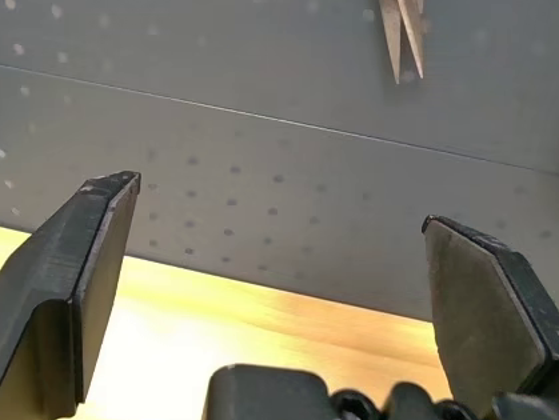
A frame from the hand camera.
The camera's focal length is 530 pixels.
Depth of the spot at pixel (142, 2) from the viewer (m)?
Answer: 0.22 m
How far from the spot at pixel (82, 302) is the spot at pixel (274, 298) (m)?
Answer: 0.24 m
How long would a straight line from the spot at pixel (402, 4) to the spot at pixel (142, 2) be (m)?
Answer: 0.11 m
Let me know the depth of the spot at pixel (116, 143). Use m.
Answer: 0.28 m
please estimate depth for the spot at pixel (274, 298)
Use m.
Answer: 0.31 m
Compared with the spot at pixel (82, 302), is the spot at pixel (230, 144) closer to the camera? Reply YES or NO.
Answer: NO
